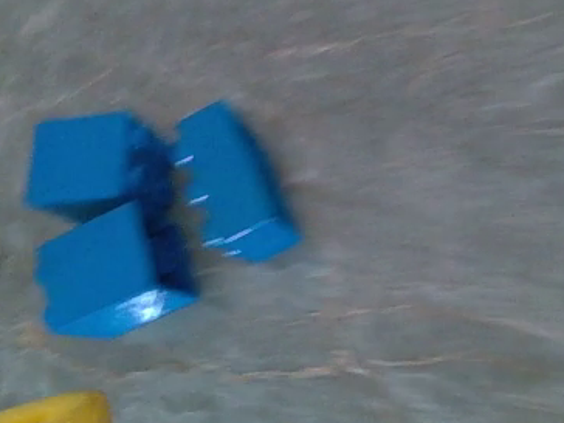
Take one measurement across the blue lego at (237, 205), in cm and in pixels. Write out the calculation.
True span ≈ 5.5 cm
Endpoints: (200, 112), (260, 261)
Span in the image = √((260 − 200)² + (261 − 112)²) = 161 px
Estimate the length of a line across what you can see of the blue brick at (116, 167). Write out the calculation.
True span ≈ 4.9 cm
Endpoints: (32, 162), (173, 171)
Span in the image = √((173 − 32)² + (171 − 162)²) = 141 px
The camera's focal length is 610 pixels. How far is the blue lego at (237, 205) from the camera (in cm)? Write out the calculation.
Distance from the camera = focal length × true span ÷ span in the image = 610 × 5.5 ÷ 161 = 20.8 cm
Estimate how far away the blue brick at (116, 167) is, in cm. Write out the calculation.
Distance from the camera = focal length × true span ÷ span in the image = 610 × 4.9 ÷ 141 = 21.2 cm
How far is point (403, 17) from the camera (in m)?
0.23
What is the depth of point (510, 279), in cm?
19.6
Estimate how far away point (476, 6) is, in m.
0.23
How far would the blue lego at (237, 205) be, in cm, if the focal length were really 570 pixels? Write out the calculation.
Distance from the camera = focal length × true span ÷ span in the image = 570 × 5.5 ÷ 161 = 19.5 cm
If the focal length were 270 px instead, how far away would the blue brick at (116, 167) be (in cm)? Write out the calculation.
Distance from the camera = focal length × true span ÷ span in the image = 270 × 4.9 ÷ 141 = 9.4 cm
